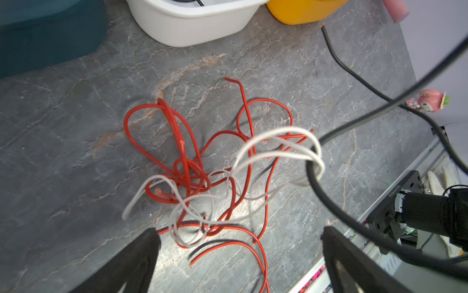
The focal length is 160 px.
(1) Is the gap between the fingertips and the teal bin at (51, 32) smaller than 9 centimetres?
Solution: no
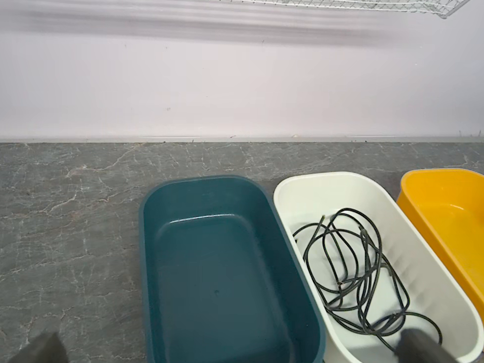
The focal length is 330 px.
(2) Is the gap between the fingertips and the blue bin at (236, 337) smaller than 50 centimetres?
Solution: yes
